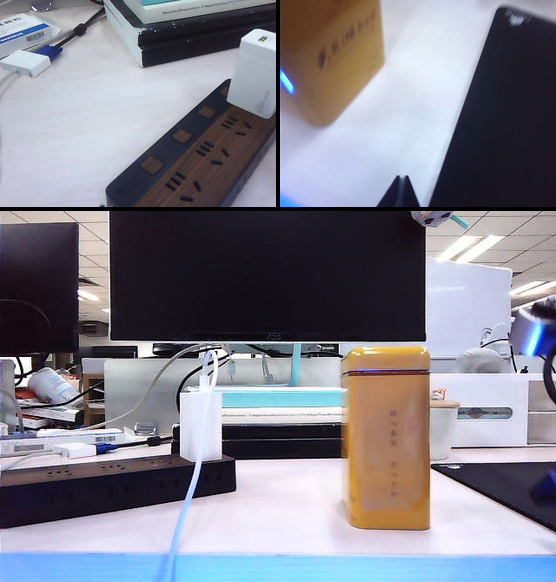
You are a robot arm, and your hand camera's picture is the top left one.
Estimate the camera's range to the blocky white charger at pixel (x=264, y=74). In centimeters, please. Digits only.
23.0
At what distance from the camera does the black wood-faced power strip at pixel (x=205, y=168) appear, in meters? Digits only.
0.209
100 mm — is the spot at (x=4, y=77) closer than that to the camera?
no
